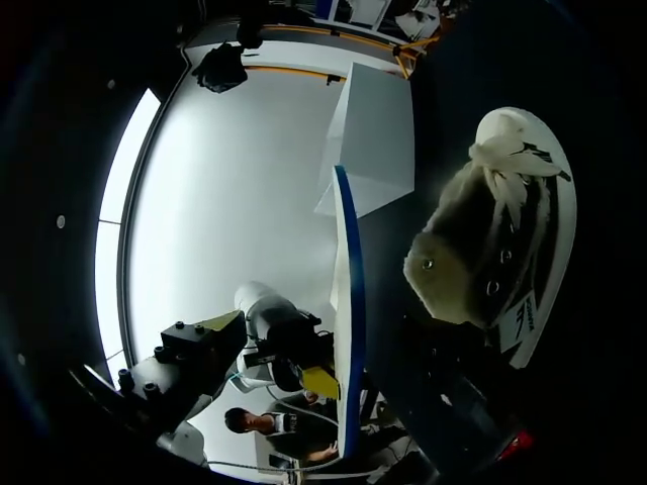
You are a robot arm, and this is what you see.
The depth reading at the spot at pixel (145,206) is one hundred thirty-eight centimetres.
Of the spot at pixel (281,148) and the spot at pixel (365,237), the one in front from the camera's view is the spot at pixel (365,237).
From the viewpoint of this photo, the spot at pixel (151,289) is one hundred thirty-seven centimetres away.
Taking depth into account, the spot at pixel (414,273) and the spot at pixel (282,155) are one hundred sixty-five centimetres apart.
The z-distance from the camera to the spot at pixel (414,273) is fifteen centimetres.
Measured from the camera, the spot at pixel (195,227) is one hundred forty-six centimetres away.
